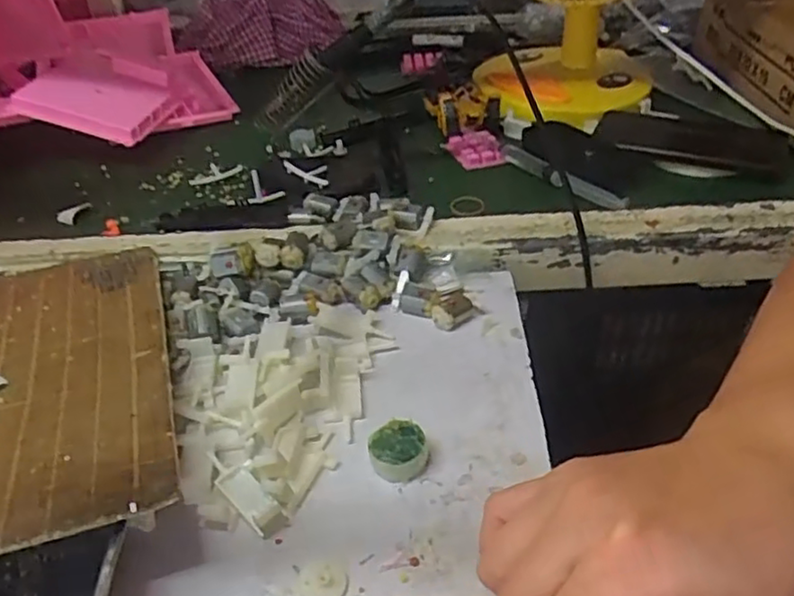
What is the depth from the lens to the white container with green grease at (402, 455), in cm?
38.5
